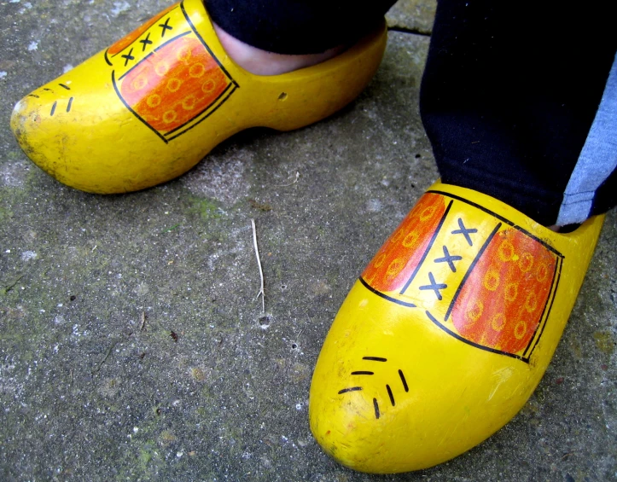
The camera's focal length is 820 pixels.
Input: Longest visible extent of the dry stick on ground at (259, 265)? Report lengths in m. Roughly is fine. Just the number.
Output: 0.07
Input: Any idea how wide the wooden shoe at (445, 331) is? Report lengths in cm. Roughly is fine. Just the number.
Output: 12
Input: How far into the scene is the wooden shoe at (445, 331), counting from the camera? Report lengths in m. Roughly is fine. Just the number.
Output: 0.49
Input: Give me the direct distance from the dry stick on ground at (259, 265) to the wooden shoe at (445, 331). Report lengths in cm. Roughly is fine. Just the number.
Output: 16
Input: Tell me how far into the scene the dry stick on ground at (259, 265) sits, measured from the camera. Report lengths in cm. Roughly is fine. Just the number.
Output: 59
